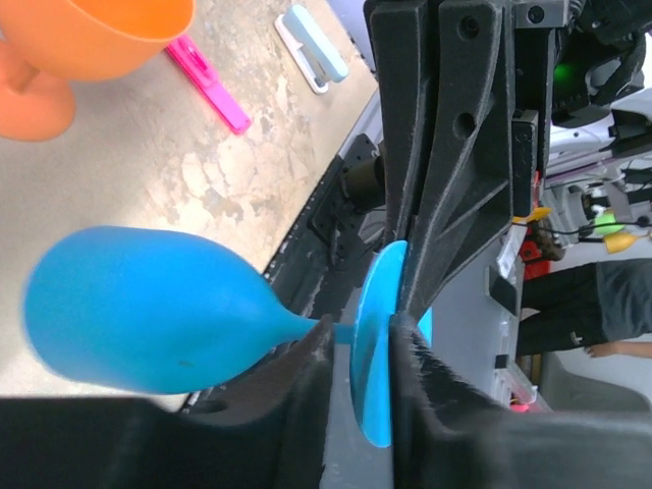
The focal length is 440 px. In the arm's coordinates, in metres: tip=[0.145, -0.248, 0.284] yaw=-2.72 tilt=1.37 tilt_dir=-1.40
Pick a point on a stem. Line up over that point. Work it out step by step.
Stem: pixel (21, 73)
Going straight down, the gripper lands at: (70, 382)
Error right in the picture ≈ -0.090 m
Error up in the picture ≈ 0.203 m
Picture right, in the arm's axes = (cos(yaw), sin(yaw)) = (cos(-2.72), sin(-2.72)) = (-0.912, -0.409)
Picture up, in the arm's axes = (-sin(yaw), cos(yaw)) = (0.409, -0.912)
Move = error right × picture right + error up × picture up = -0.090 × (-0.912, -0.409) + 0.203 × (0.409, -0.912) = (0.165, -0.148) m
Target = tip + move = (0.145, -0.248) + (0.165, -0.148) = (0.310, -0.396) m
Length of the move = √(0.165² + (-0.148)²) = 0.222 m
Lined up before the move (within 0.02 m)? 0.222 ≥ 0.02, so no
